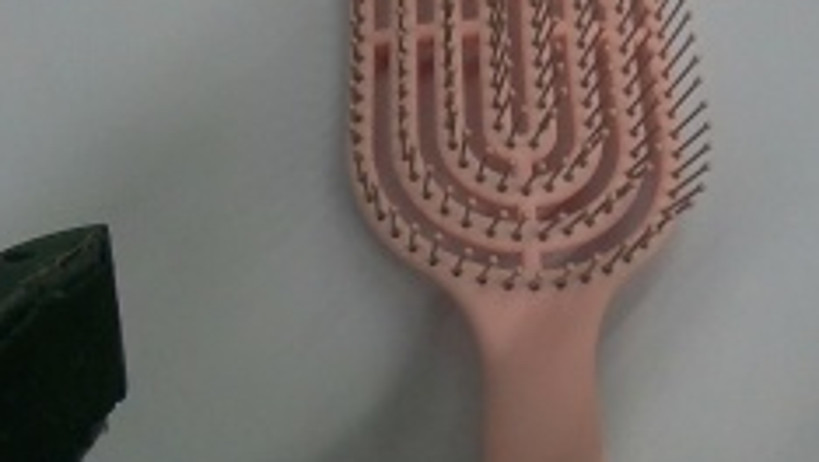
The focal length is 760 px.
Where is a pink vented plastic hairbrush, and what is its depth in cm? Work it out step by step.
Location: (530, 131)
Edge pixels: (362, 203), (691, 203)
Size in the image = 691 − 362 = 329 px
Real size ≈ 7.1 cm
Distance from the camera = focal length × real size ÷ size in the image = 760 × 7.1 ÷ 329 = 16.4 cm
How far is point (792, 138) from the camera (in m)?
0.173
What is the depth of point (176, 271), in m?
0.166
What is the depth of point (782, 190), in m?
0.170
